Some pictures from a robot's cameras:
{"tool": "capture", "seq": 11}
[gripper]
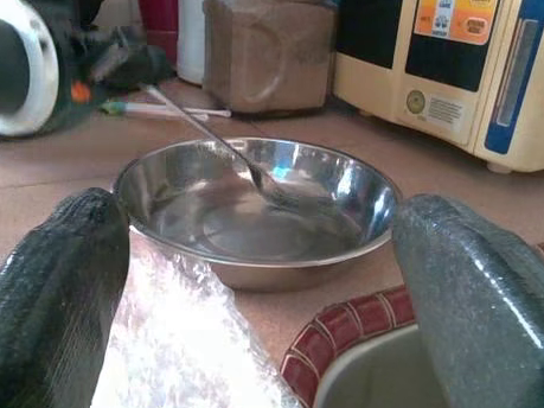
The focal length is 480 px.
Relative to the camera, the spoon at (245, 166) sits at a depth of 32 cm.
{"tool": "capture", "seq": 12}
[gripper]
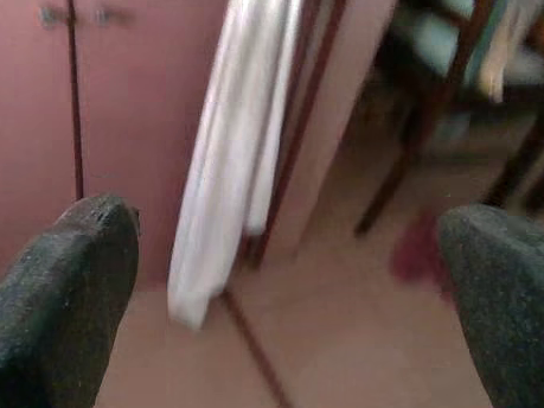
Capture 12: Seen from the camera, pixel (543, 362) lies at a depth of 7 cm.
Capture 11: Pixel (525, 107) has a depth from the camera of 32 cm.
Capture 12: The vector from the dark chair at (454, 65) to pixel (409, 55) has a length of 13 cm.
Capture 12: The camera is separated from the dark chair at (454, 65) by 87 cm.
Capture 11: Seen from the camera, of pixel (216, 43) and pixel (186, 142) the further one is pixel (216, 43).
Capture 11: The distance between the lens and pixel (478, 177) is 38 cm.
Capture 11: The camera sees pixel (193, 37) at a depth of 55 cm.
